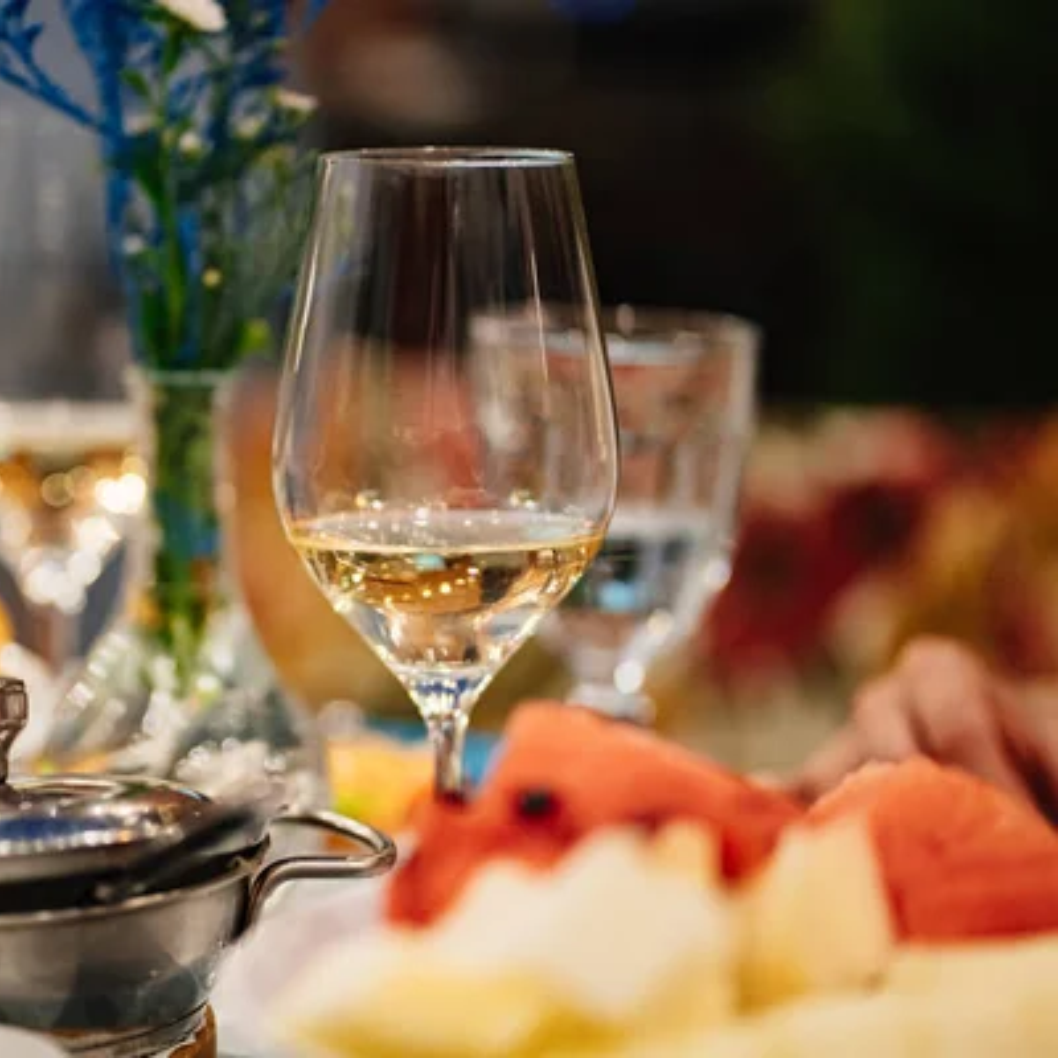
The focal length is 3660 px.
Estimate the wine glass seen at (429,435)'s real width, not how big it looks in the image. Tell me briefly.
roughly 81 mm
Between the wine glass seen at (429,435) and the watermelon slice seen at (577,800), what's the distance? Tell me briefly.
Close to 167 mm.
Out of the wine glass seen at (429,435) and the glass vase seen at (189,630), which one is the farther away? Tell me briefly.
The glass vase is the more distant one.
